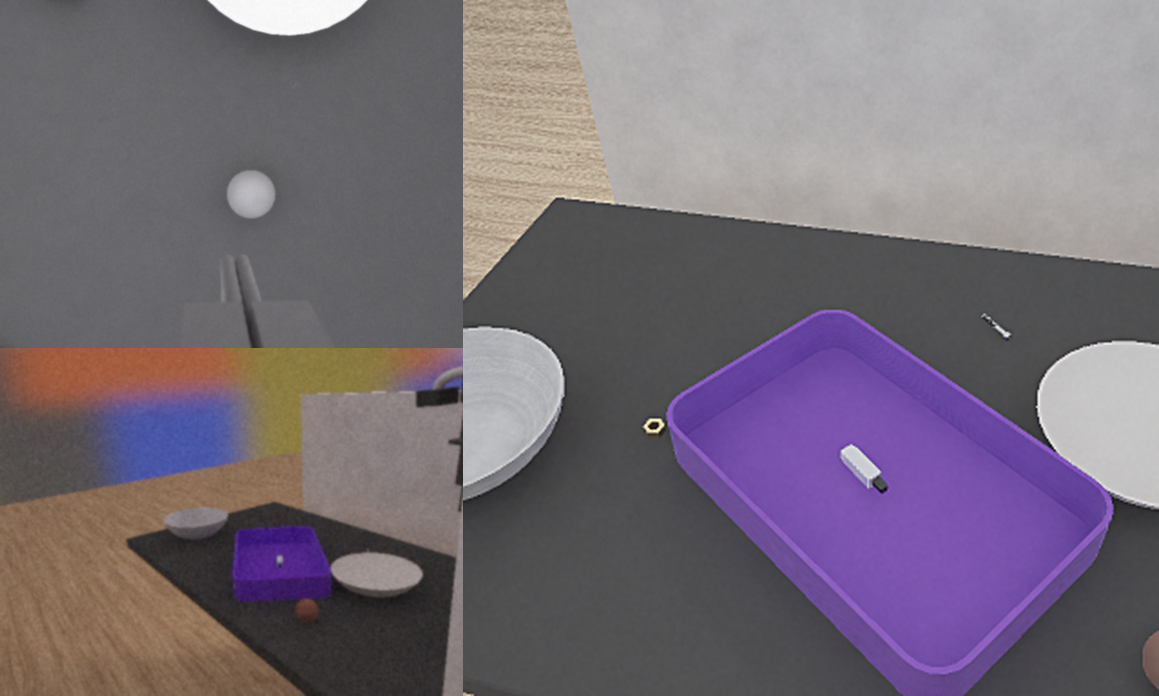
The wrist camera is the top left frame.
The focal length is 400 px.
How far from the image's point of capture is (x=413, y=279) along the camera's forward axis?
406 mm

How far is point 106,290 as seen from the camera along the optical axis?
384 mm

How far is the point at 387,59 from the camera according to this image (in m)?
0.39

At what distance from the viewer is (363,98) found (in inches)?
15.27

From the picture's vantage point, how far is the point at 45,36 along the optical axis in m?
0.36

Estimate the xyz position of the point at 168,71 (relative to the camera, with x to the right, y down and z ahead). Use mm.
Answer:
(-59, -96, 372)

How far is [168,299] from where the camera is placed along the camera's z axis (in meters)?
0.39

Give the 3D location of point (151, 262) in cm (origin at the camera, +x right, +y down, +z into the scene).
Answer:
(-7.8, 8.5, 38.5)

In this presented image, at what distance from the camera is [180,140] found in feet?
1.24

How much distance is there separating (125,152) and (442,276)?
12.85 inches

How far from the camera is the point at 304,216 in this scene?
39.3 cm

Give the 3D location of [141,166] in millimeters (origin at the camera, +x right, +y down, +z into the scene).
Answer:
(-86, -7, 377)

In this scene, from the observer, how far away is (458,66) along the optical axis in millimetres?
392
